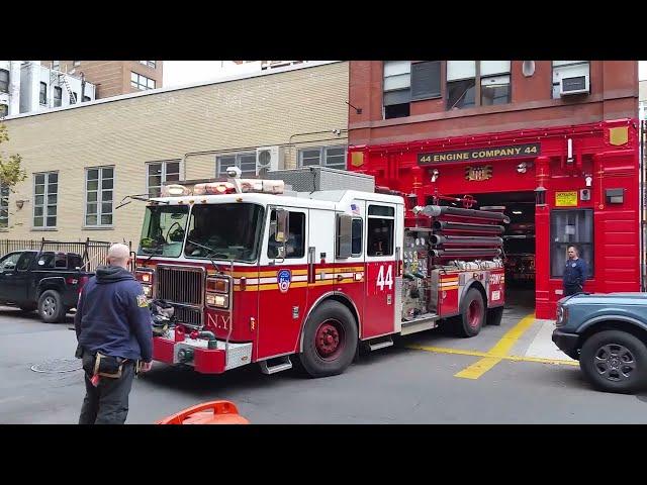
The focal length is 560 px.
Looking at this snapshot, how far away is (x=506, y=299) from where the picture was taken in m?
18.7

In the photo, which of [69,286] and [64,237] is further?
[64,237]

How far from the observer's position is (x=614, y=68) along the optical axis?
12758 millimetres

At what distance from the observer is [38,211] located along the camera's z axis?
2448 cm

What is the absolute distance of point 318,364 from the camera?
747 cm

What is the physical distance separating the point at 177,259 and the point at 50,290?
705 centimetres

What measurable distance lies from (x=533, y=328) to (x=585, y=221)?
3020 millimetres

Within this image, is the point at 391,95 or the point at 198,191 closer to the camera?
the point at 198,191

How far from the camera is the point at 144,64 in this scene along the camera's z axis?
5550 cm

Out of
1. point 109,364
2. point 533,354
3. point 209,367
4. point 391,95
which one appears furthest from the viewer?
point 391,95

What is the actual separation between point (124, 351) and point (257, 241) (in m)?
2.67

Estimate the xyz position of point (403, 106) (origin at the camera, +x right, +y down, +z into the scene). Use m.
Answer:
(2.31, -3.90, 15.97)

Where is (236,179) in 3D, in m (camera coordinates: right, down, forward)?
(-1.11, -0.80, 7.05)

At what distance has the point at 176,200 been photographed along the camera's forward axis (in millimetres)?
7520

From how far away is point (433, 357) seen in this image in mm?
9211

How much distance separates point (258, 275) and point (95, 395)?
8.52ft

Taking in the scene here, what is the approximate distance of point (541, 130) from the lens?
44.5ft

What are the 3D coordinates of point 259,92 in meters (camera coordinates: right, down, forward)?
(-2.12, -4.95, 18.34)

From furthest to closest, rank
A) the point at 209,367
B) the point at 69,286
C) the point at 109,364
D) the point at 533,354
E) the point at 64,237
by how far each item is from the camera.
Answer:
the point at 64,237 → the point at 69,286 → the point at 533,354 → the point at 209,367 → the point at 109,364

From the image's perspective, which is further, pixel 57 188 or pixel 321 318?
pixel 57 188

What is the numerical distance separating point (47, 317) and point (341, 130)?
374 inches

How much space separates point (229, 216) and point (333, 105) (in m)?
10.9

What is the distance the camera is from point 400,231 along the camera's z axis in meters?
9.03
